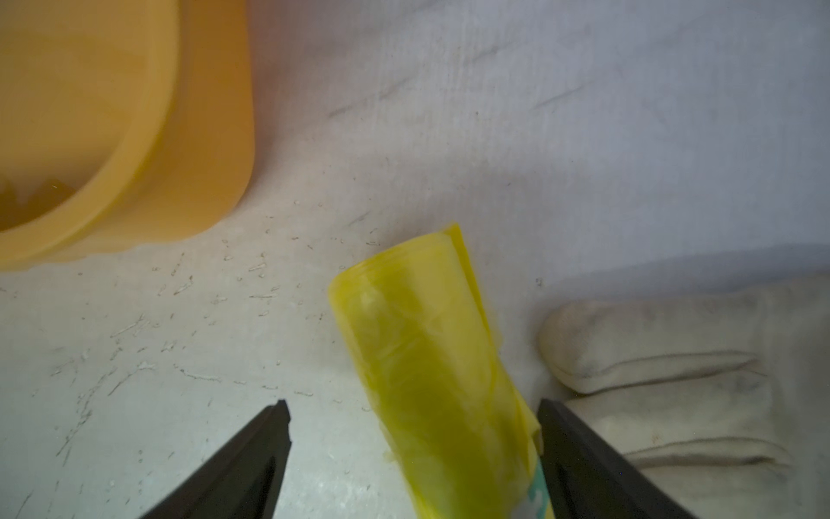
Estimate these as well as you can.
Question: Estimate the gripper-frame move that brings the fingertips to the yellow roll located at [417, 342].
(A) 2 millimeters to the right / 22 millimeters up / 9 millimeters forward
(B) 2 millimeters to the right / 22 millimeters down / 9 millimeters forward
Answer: A

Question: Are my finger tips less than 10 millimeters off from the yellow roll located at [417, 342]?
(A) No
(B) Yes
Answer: A

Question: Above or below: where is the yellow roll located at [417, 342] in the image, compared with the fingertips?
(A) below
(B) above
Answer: B

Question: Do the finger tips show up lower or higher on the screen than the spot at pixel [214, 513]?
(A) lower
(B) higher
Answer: B

